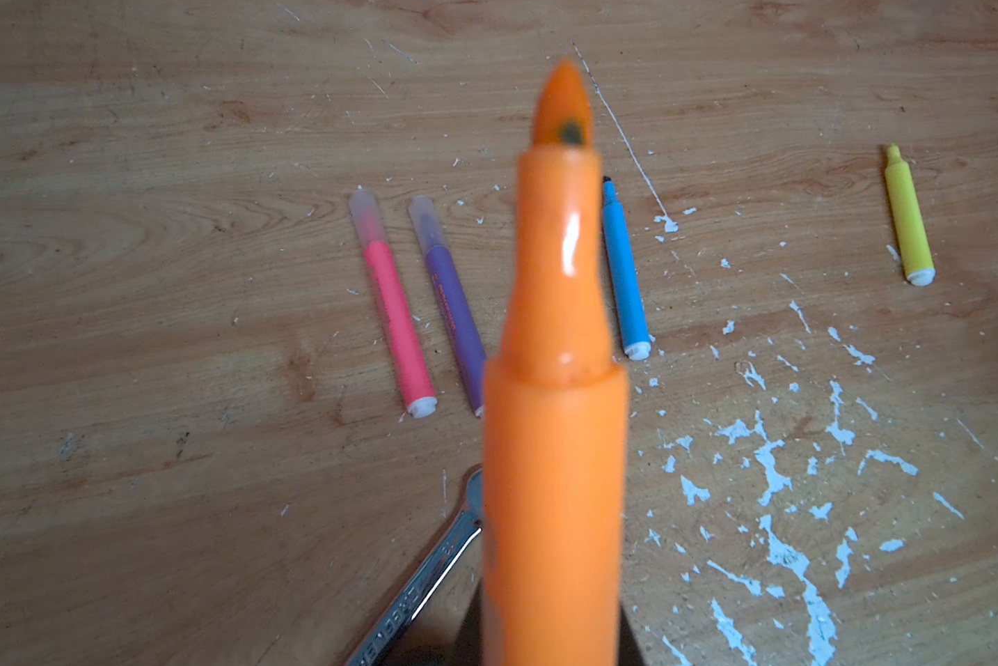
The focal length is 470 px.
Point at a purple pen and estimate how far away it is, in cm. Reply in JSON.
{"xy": [469, 352], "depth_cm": 25.3}
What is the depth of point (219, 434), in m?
0.23
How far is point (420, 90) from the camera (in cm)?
33.8
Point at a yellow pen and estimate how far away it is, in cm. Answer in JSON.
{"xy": [919, 267], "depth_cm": 32.3}
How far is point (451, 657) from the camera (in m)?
0.06
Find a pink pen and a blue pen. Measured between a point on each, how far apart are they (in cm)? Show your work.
Pink pen: at (399, 329), depth ~ 25.0 cm
Blue pen: at (631, 317), depth ~ 27.5 cm
Difference in the image plane ~ 12.9 cm
Depth difference = 27.5 - 25.0 = 2.5 cm
Total distance = sqrt(difference in the image plane**2 + depth difference**2) = sqrt(12.9**2 + 2.5**2) = 13.1 cm
